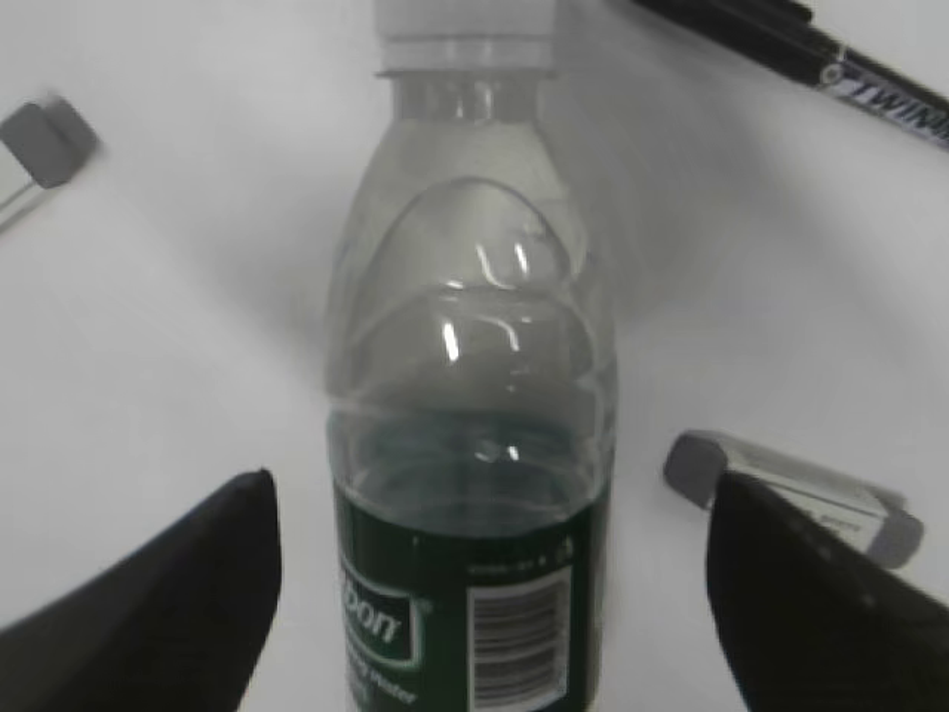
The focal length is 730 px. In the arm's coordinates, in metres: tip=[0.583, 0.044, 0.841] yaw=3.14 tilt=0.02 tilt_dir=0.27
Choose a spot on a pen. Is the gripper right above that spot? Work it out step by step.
Pen: at (768, 30)
Where the gripper would land: (492, 504)
Error right in the picture ≈ 0.054 m
Error up in the picture ≈ 0.079 m
Picture right, in the arm's axes = (cos(yaw), sin(yaw)) = (cos(3.14), sin(3.14)) = (-1.000, 0.002)
Picture up, in the arm's axes = (-sin(yaw), cos(yaw)) = (-0.002, -1.000)
Move = error right × picture right + error up × picture up = 0.054 × (-1.000, 0.002) + 0.079 × (-0.002, -1.000) = (-0.054, -0.079) m
Target = tip + move = (0.583, 0.044) + (-0.054, -0.079) = (0.529, -0.035) m
Length of the move = √((-0.054)² + (-0.079)²) = 0.096 m
Lined up (within 0.02 m)? 0.096 ≥ 0.02, so no
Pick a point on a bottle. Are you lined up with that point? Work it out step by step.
Bottle: at (472, 355)
Where the gripper would land: (492, 504)
Error right in the picture ≈ -0.004 m
Error up in the picture ≈ 0.027 m
Picture right, in the arm's axes = (cos(yaw), sin(yaw)) = (cos(3.14), sin(3.14)) = (-1.000, 0.002)
Picture up, in the arm's axes = (-sin(yaw), cos(yaw)) = (-0.002, -1.000)
Move = error right × picture right + error up × picture up = -0.004 × (-1.000, 0.002) + 0.027 × (-0.002, -1.000) = (0.004, -0.027) m
Target = tip + move = (0.583, 0.044) + (0.004, -0.027) = (0.587, 0.017) m
Length of the move = √(0.004² + (-0.027)²) = 0.027 m
Lined up (within 0.02 m)? 0.027 ≥ 0.02, so no
